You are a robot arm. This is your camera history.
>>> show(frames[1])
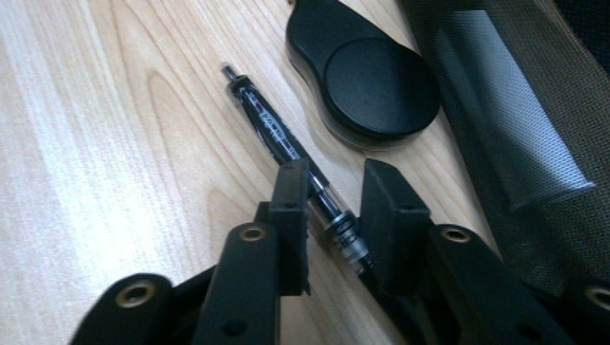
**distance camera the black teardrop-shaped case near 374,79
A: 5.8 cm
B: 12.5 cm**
B: 12.5 cm

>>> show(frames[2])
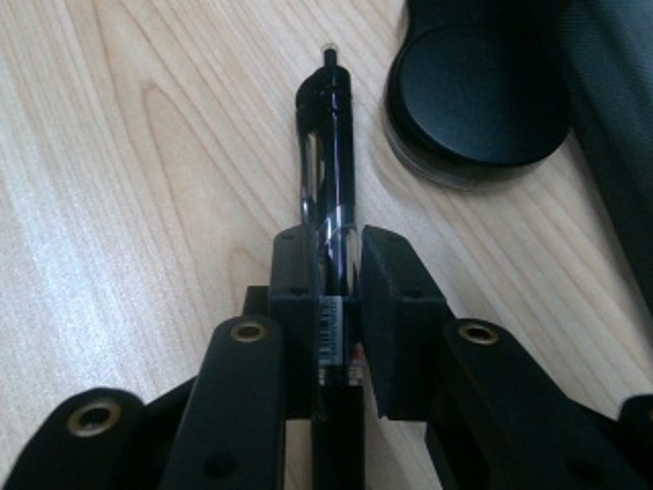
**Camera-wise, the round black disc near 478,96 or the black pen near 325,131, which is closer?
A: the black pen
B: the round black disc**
A: the black pen

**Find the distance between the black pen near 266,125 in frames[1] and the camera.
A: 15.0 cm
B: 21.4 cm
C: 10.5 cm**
C: 10.5 cm

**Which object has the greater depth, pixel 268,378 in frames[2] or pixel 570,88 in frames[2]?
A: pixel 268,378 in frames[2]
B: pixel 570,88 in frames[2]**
B: pixel 570,88 in frames[2]

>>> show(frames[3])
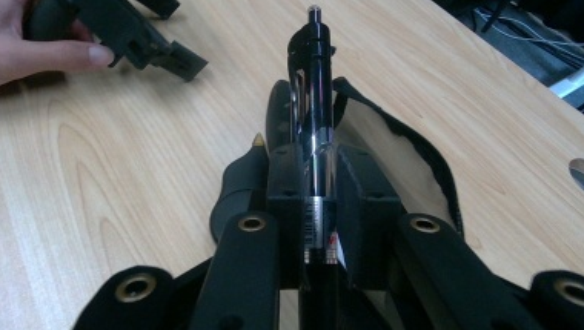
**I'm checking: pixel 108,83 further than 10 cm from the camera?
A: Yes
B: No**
A: Yes

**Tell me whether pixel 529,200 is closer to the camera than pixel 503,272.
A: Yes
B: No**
B: No

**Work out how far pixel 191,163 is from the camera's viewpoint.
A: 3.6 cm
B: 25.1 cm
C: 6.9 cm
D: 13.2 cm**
B: 25.1 cm

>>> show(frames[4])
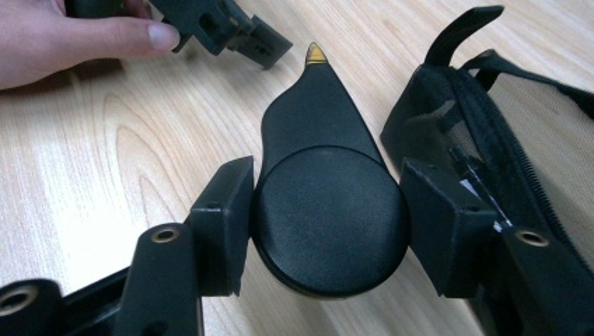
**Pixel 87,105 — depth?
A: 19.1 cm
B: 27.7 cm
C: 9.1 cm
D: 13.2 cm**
A: 19.1 cm

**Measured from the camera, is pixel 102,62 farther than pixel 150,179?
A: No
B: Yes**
B: Yes

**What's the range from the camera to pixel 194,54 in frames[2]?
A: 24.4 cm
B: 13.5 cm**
B: 13.5 cm

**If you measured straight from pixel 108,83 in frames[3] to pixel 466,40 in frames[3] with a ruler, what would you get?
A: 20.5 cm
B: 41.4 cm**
B: 41.4 cm

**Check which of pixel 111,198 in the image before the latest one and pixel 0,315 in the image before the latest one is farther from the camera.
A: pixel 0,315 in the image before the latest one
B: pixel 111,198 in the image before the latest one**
B: pixel 111,198 in the image before the latest one

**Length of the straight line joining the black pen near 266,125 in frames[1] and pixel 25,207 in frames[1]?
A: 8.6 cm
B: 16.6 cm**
A: 8.6 cm

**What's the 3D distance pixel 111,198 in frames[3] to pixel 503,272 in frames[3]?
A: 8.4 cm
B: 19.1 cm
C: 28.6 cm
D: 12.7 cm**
C: 28.6 cm

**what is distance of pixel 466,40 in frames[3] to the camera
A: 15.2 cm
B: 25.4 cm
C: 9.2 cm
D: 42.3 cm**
D: 42.3 cm

